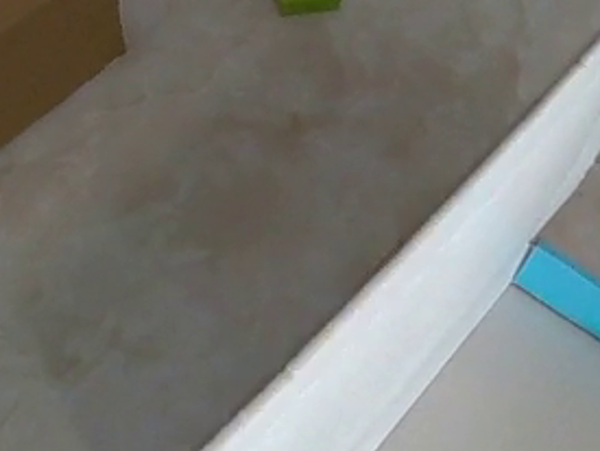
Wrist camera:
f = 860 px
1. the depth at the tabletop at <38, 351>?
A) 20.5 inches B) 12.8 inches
B
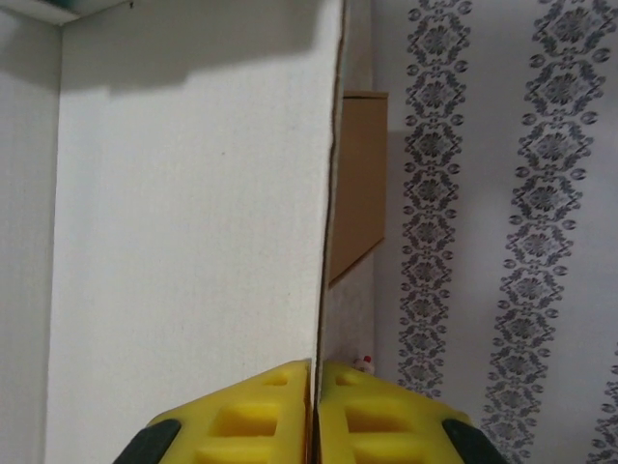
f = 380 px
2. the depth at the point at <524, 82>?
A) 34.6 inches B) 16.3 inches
B
